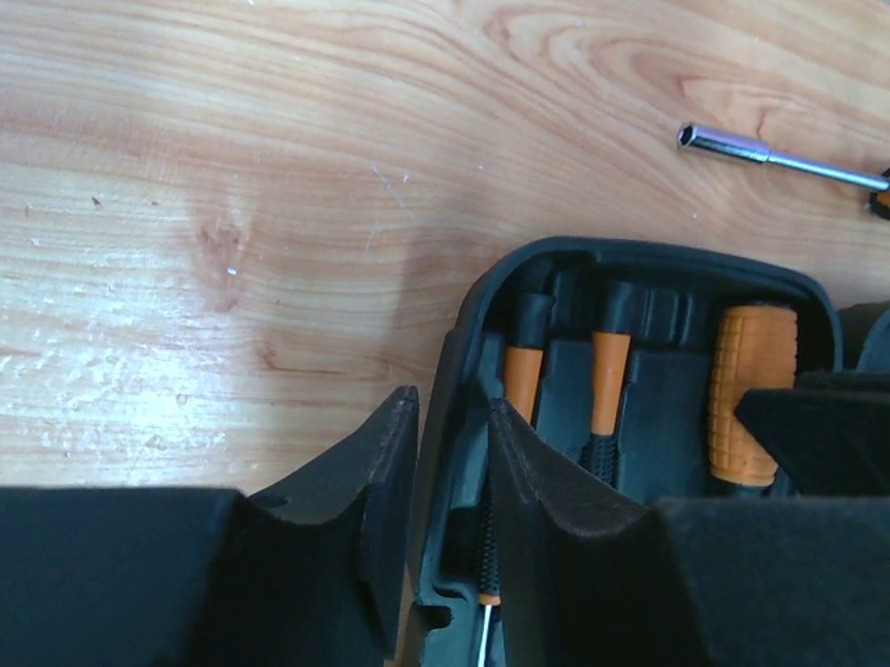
Q: Nudging the orange handle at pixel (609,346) sideways with fingers on its left side in the camera's view: away from the gripper or toward the gripper?
A: away from the gripper
Q: If the gripper's shell got scuffed by the orange handle, which side, right or left in the camera's view, would the scuff least likely be on?
A: left
